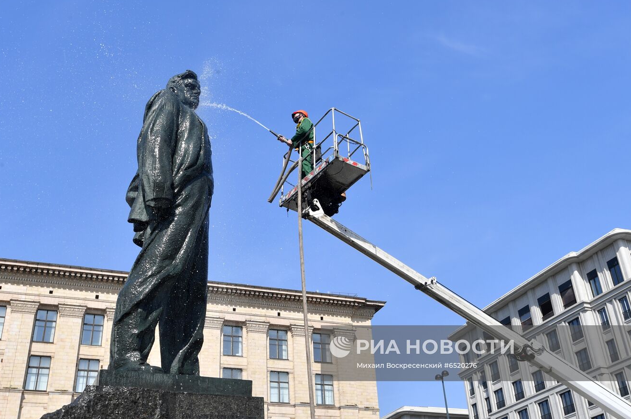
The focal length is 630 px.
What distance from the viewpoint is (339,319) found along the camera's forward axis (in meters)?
44.5

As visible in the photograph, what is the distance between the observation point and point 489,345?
64984mm

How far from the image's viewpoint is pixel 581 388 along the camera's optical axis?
652 inches

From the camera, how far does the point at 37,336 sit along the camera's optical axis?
37.6 metres

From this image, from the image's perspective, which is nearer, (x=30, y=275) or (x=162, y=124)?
(x=162, y=124)

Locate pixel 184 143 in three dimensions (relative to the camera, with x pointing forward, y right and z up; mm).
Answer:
(5756, -1188, 600)

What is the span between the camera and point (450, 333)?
2825 inches

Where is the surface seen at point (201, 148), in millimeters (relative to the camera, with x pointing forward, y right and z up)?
(5809, -1047, 557)

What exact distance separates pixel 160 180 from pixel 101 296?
37015 millimetres

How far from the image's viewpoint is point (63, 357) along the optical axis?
3709 centimetres

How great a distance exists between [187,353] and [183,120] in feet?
6.95

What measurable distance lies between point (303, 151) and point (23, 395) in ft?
88.5

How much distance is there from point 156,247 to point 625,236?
2095 inches

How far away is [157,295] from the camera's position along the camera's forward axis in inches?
203

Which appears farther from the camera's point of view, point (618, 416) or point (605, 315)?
point (605, 315)

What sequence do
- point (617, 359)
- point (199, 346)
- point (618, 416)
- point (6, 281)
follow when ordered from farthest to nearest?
point (617, 359)
point (6, 281)
point (618, 416)
point (199, 346)

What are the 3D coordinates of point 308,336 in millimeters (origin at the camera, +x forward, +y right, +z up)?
(10408, -122, -2089)

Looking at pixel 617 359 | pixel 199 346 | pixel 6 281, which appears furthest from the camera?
pixel 617 359

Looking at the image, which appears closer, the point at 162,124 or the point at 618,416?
the point at 162,124

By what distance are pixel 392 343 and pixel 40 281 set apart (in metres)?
24.3

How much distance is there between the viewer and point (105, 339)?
38735 mm

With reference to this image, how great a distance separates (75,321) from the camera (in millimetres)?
38468

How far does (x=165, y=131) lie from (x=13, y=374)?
3533 cm
